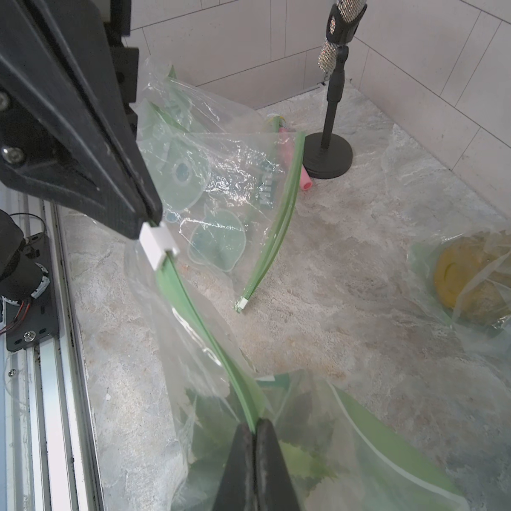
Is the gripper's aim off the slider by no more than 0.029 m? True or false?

False.

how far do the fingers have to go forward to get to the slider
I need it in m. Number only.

0.037

